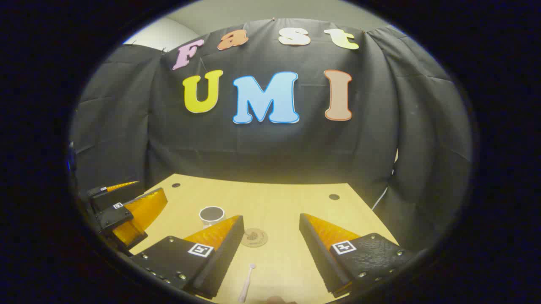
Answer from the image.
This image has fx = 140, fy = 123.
**What's the depth of the point at (184, 86) in this frame?**
About 0.674 metres

**Estimate the camera's range to the point at (272, 171).**
About 0.723 metres

**Give the depth of the point at (274, 188) relative to the camera.**
About 0.668 metres

**Between the point at (302, 227) and the point at (200, 74), what's closest to the camera?**
The point at (302, 227)

